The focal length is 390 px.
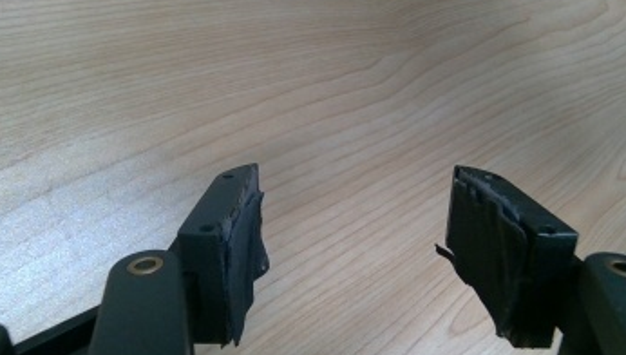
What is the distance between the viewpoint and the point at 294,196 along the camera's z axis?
0.160 meters

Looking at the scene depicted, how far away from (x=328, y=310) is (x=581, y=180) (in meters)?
0.194

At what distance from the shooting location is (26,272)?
0.116 metres

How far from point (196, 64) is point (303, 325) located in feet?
0.370

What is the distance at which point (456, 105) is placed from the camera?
22.1 centimetres

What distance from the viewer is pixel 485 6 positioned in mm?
271

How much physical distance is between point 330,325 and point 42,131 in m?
0.121

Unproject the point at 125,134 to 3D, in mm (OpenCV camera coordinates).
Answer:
(-68, -15, 143)

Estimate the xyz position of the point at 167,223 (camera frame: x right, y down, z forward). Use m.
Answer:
(-0.051, 0.016, 0.137)

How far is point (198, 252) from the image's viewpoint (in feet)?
0.234

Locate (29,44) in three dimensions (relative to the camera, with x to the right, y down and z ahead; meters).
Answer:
(-0.101, -0.047, 0.141)

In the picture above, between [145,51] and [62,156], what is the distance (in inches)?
2.10

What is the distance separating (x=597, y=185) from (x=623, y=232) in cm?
3.2

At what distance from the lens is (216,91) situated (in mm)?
164

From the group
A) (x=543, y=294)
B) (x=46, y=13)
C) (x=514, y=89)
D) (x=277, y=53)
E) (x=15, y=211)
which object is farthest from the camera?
(x=514, y=89)

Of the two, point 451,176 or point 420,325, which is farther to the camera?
point 451,176

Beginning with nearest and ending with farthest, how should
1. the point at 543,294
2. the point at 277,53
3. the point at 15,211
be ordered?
the point at 543,294
the point at 15,211
the point at 277,53

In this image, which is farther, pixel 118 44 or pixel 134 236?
pixel 118 44

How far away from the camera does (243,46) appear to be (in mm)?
178

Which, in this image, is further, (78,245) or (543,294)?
(78,245)

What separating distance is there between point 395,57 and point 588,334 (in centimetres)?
17.6

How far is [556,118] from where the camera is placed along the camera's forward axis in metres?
0.257

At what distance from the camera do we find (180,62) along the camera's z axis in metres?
0.163
